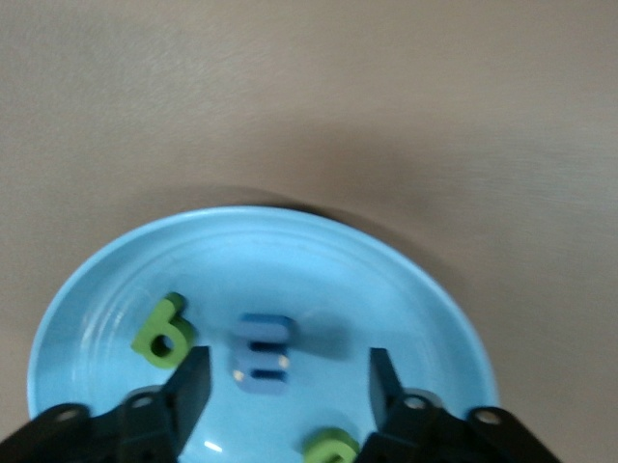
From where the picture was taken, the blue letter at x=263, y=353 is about 167 millimetres away.
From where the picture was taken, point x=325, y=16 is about 140 millimetres away.
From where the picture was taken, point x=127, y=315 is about 168 millimetres away.
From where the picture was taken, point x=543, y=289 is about 167 millimetres away.
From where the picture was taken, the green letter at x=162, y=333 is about 166 millimetres away.
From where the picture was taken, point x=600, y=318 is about 170 millimetres away.
